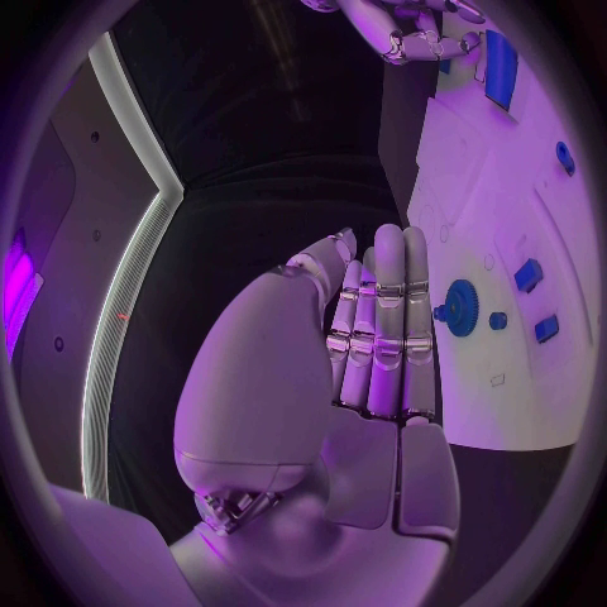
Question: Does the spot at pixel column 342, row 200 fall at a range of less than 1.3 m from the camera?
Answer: yep

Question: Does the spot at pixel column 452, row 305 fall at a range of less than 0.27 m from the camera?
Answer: yep

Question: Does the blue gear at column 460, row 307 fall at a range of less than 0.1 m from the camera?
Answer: nope

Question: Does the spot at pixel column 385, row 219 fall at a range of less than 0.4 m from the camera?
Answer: nope

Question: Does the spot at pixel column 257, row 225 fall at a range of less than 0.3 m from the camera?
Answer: nope

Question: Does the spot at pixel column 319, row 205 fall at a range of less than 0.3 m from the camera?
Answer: nope

